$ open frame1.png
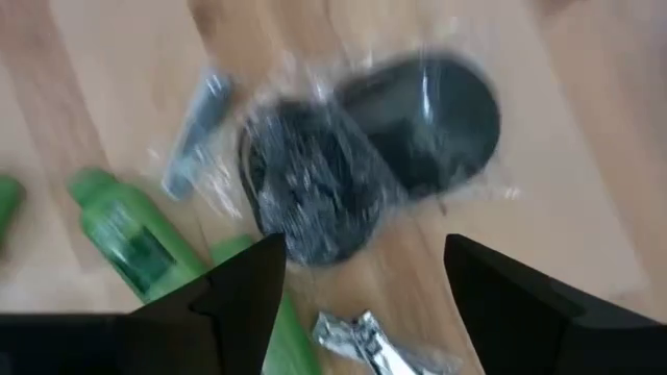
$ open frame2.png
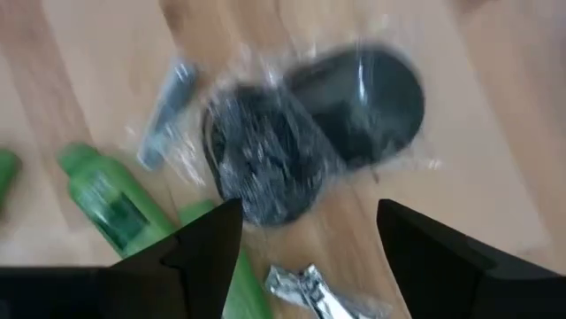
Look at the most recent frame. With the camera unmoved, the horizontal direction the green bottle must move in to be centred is right.
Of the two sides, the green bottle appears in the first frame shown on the left.
